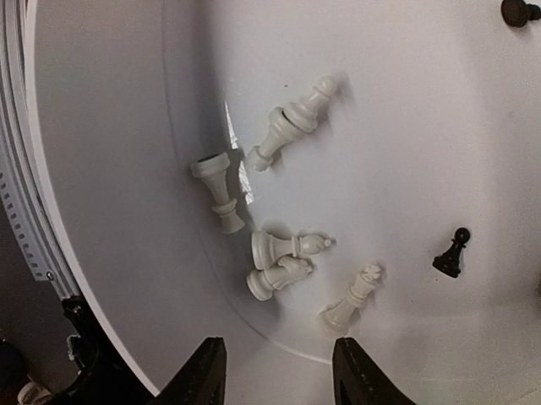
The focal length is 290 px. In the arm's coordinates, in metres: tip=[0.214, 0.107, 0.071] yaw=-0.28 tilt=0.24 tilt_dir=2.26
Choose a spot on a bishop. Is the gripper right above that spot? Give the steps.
Bishop: at (287, 246)
Spot straight below the gripper: (300, 277)
Offset right in the picture ≈ -0.006 m
Offset up in the picture ≈ 0.017 m
Picture right, in the arm's axes = (cos(yaw), sin(yaw)) = (cos(-0.28), sin(-0.28)) = (0.961, -0.276)
Picture up, in the arm's axes = (-sin(yaw), cos(yaw)) = (0.276, 0.961)
Move = offset right * picture right + offset up * picture up = -0.006 * (0.961, -0.276) + 0.017 * (0.276, 0.961) = (-0.001, 0.018) m
Target = tip + move = (0.214, 0.107) + (-0.001, 0.018) = (0.213, 0.125) m
Distance to move = sqrt((-0.001)^2 + 0.018^2) = 0.018 m
Lined up (within 0.02 m)? 0.018 < 0.02, so yes
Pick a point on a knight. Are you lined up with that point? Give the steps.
Knight: at (279, 278)
Spot straight below the gripper: (300, 277)
Offset right in the picture ≈ -0.009 m
Offset up in the picture ≈ 0.000 m
Picture right, in the arm's axes = (cos(yaw), sin(yaw)) = (cos(-0.28), sin(-0.28)) = (0.961, -0.276)
Picture up, in the arm's axes = (-sin(yaw), cos(yaw)) = (0.276, 0.961)
Move = offset right * picture right + offset up * picture up = -0.009 * (0.961, -0.276) + 0.000 * (0.276, 0.961) = (-0.009, 0.002) m
Target = tip + move = (0.214, 0.107) + (-0.009, 0.002) = (0.205, 0.109) m
Distance to move = sqrt((-0.009)^2 + 0.002^2) = 0.009 m
Lined up (within 0.02 m)? 0.009 < 0.02, so yes
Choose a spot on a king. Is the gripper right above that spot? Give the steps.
King: at (351, 304)
Spot straight below the gripper: (300, 277)
Offset right in the picture ≈ 0.028 m
Offset up in the picture ≈ -0.016 m
Picture right, in the arm's axes = (cos(yaw), sin(yaw)) = (cos(-0.28), sin(-0.28)) = (0.961, -0.276)
Picture up, in the arm's axes = (-sin(yaw), cos(yaw)) = (0.276, 0.961)
Move = offset right * picture right + offset up * picture up = 0.028 * (0.961, -0.276) + (-0.016) * (0.276, 0.961) = (0.022, -0.023) m
Target = tip + move = (0.214, 0.107) + (0.022, -0.023) = (0.236, 0.084) m
Distance to move = sqrt(0.022^2 + (-0.023)^2) = 0.032 m
Lined up (within 0.02 m)? 0.032 >= 0.02, so no
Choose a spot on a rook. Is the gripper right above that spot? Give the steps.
Rook: at (215, 190)
Spot straight below the gripper: (300, 277)
Offset right in the picture ≈ -0.039 m
Offset up in the picture ≈ 0.046 m
Picture right, in the arm's axes = (cos(yaw), sin(yaw)) = (cos(-0.28), sin(-0.28)) = (0.961, -0.276)
Picture up, in the arm's axes = (-sin(yaw), cos(yaw)) = (0.276, 0.961)
Move = offset right * picture right + offset up * picture up = -0.039 * (0.961, -0.276) + 0.046 * (0.276, 0.961) = (-0.025, 0.055) m
Target = tip + move = (0.214, 0.107) + (-0.025, 0.055) = (0.189, 0.162) m
Distance to move = sqrt((-0.025)^2 + 0.055^2) = 0.060 m
Lined up (within 0.02 m)? 0.060 >= 0.02, so no
